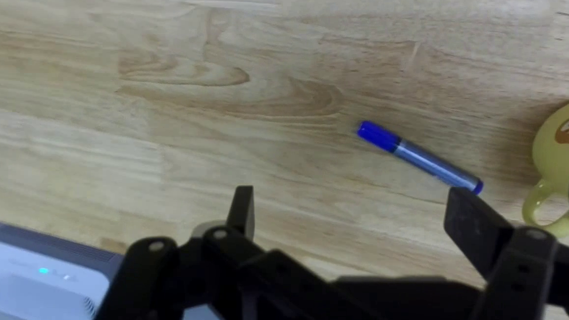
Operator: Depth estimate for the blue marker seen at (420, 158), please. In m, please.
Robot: Around 0.336 metres.
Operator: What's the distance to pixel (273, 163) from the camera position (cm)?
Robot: Around 38.9 centimetres.
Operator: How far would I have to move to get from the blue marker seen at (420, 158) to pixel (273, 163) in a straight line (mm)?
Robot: Around 149 millimetres.
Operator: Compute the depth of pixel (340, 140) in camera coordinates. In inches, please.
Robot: Around 14.3 inches.
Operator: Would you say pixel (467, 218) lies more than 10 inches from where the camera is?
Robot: No.
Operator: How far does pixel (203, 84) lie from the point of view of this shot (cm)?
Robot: Around 37.2 centimetres.
